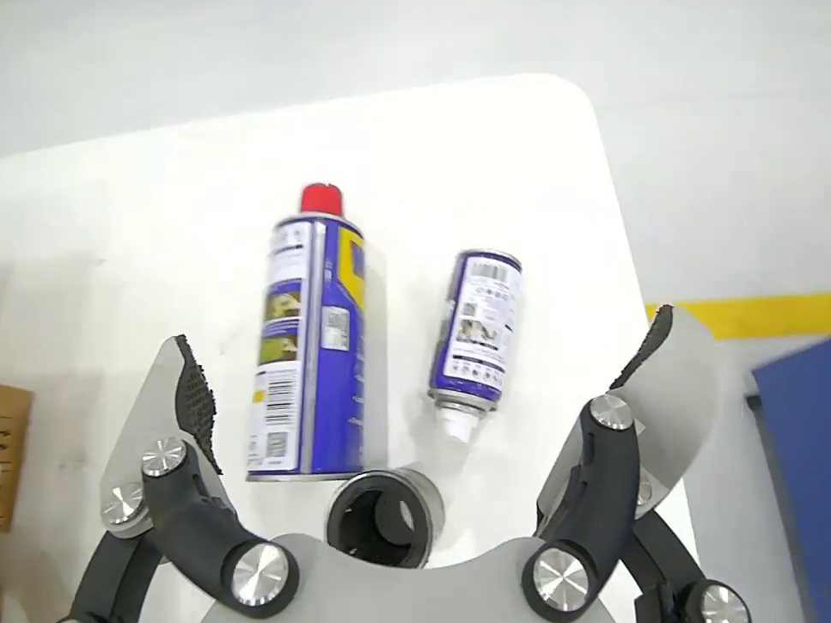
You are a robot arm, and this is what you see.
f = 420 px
Prompt: Tell me the width of the small can in the real world. Report lengths in m.
Response: 0.042 m

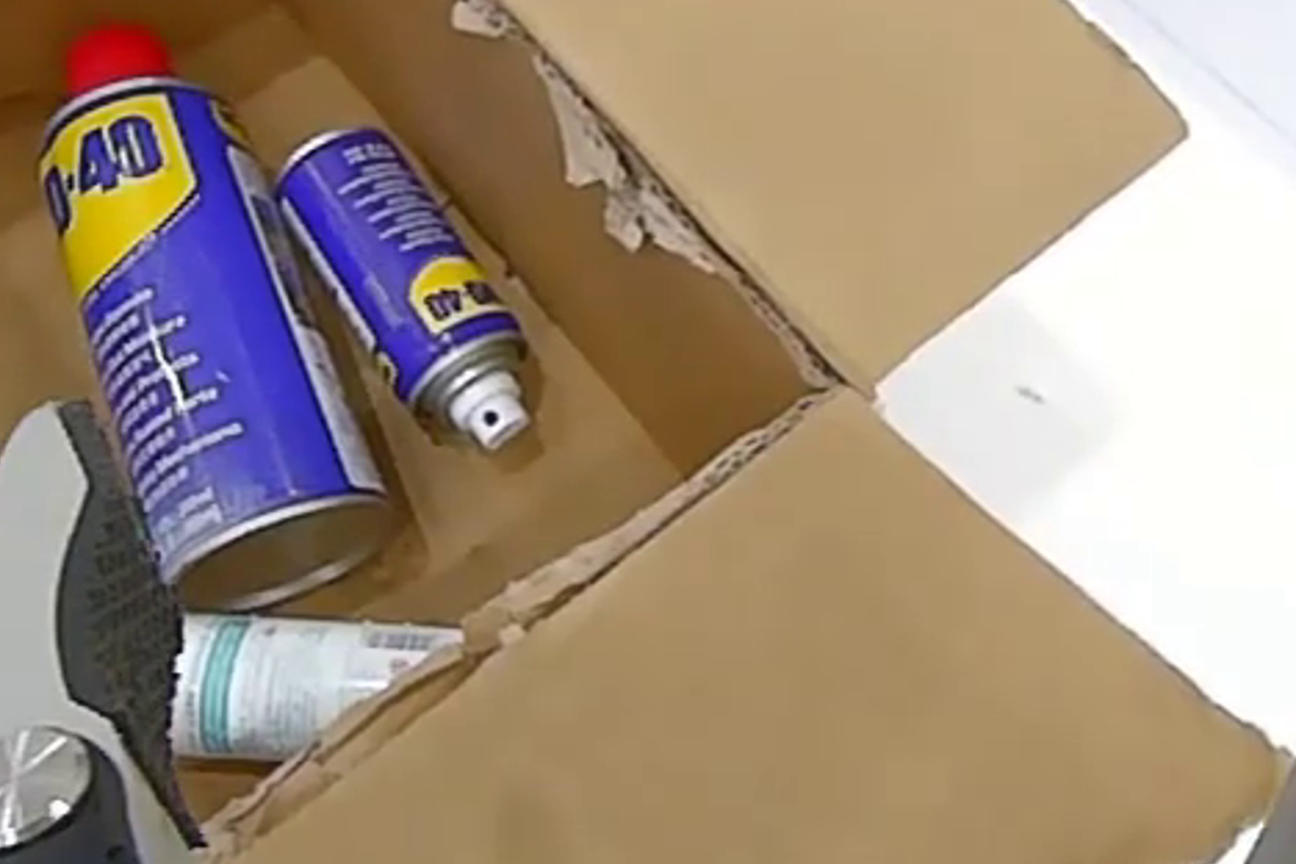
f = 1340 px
Prompt: Tell me the width of the smaller blue can in the real world. Report lengths in m.
Response: 0.044 m

